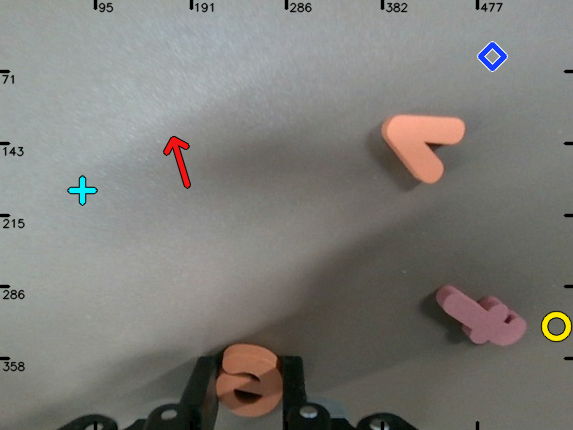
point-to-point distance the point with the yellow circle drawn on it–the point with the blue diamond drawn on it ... 10.4 cm
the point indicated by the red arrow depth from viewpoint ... 14.0 cm
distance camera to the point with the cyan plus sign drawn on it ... 14.2 cm
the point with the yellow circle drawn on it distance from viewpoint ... 16.1 cm
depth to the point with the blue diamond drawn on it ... 14.1 cm
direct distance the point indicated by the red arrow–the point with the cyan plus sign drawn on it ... 3.7 cm
